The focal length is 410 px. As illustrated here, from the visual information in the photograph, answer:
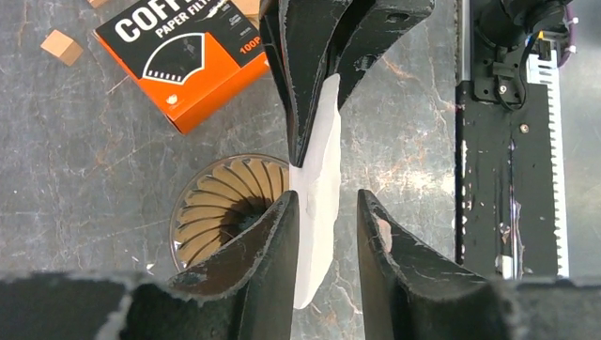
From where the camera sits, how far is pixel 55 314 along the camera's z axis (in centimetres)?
3.4

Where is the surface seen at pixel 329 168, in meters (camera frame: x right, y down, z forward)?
(0.014, -0.001, 0.188)

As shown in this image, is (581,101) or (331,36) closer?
(331,36)

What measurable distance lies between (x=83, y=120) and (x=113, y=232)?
131 mm

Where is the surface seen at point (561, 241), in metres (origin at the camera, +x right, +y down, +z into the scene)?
(0.303, 0.084, 0.453)

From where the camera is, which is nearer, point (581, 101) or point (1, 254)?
point (1, 254)

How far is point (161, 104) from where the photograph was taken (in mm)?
415

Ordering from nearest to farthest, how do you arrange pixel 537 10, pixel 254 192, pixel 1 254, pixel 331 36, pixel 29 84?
pixel 331 36, pixel 254 192, pixel 537 10, pixel 1 254, pixel 29 84

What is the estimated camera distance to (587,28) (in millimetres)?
505

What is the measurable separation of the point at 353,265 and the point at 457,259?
0.120 meters

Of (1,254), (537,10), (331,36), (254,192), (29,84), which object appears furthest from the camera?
(29,84)

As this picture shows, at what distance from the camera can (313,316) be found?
1.433 ft

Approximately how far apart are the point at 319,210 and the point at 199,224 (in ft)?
0.582

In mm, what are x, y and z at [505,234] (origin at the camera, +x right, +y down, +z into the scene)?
(237, 74, 455)

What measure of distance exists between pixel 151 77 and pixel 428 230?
13.40 inches

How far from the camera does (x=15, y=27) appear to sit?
487 mm

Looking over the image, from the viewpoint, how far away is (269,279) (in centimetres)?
8.1

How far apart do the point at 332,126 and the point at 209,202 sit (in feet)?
0.632

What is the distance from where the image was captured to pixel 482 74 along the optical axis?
0.481 meters

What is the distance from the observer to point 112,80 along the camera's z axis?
1.570 ft

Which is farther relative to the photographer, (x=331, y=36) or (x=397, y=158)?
(x=397, y=158)

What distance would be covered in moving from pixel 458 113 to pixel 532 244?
175mm

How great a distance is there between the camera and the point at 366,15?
0.133 m
